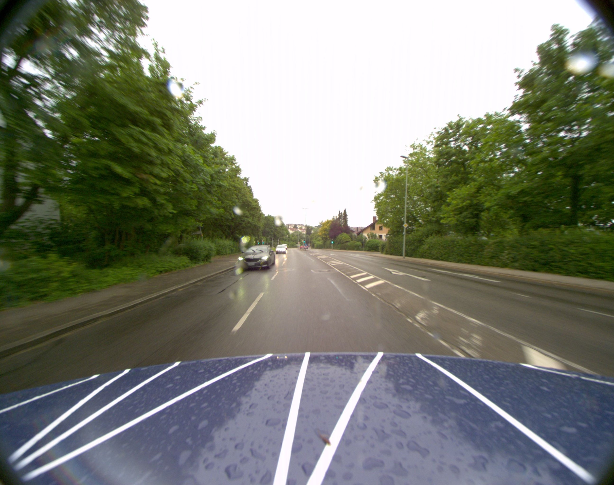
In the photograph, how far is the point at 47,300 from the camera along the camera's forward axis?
219 inches

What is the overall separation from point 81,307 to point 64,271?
1.38m

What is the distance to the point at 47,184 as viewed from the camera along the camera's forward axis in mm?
5739

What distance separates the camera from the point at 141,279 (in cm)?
892

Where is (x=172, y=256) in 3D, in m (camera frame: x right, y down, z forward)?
(-8.72, 0.74, 13.82)

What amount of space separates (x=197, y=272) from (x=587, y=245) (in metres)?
18.3

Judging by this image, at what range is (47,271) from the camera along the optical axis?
580 cm

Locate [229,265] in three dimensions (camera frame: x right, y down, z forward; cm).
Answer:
(-588, 155, 1604)

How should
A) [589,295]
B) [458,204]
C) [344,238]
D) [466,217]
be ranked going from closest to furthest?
[589,295], [458,204], [466,217], [344,238]

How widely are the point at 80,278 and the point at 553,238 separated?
1955 centimetres

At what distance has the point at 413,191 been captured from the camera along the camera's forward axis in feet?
75.0

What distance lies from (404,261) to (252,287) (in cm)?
1627

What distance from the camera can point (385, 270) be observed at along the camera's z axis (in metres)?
13.1

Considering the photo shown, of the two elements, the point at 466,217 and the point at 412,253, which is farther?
the point at 412,253

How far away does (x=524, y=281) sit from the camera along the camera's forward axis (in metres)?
9.62

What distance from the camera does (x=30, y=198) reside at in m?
6.84

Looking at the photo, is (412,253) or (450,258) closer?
(450,258)

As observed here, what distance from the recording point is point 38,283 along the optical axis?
533 cm

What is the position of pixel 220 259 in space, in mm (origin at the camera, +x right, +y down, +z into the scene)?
(-8754, 1450, 21645)

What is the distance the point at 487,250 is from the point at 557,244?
3.84 meters

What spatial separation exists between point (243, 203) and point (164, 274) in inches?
738

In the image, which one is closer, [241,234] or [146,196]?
[146,196]

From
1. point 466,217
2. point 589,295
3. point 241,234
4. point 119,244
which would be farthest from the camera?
point 241,234
